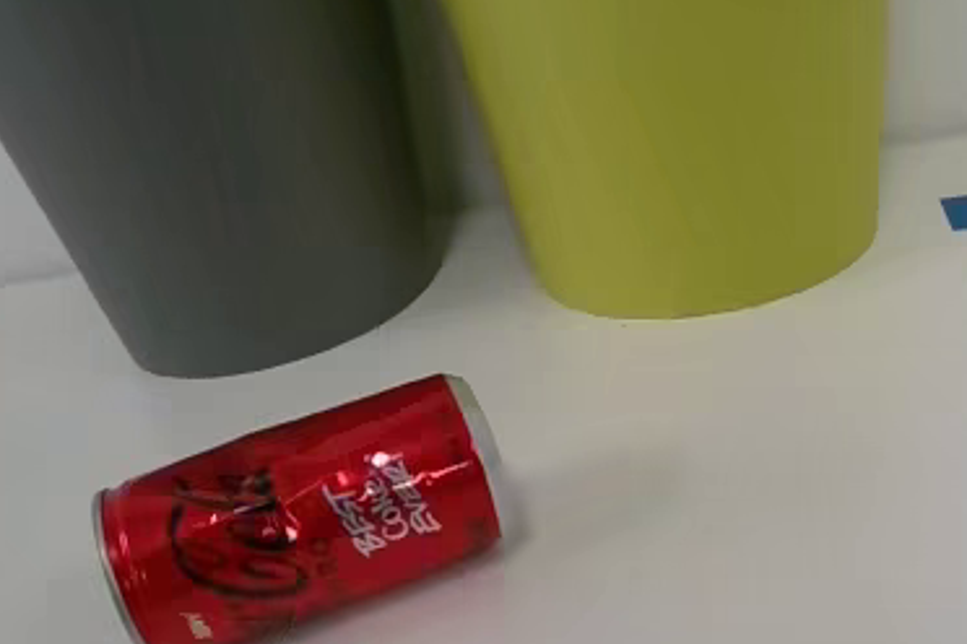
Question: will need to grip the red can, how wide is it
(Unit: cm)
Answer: 5.1 centimeters.

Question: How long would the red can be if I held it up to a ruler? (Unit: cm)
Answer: 10.4 centimeters.

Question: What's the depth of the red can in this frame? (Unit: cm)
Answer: 26.1 centimeters.

